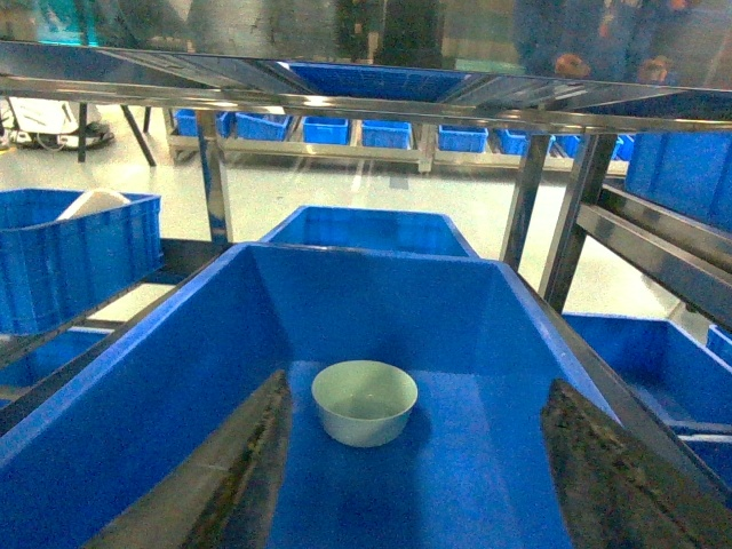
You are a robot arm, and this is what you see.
Depth reading at the spot at x=376, y=499 in centimetres?
43.4
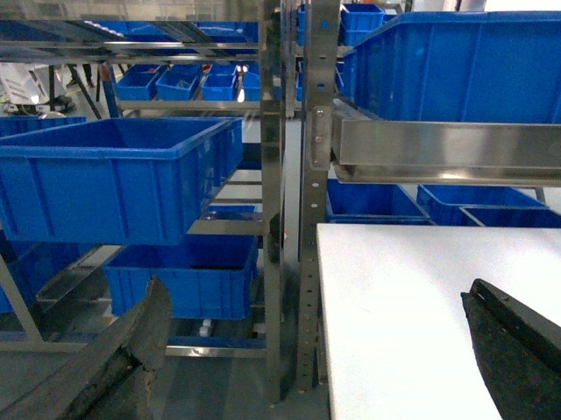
Depth reading at the spot at x=122, y=205 in centimetres?
59.3
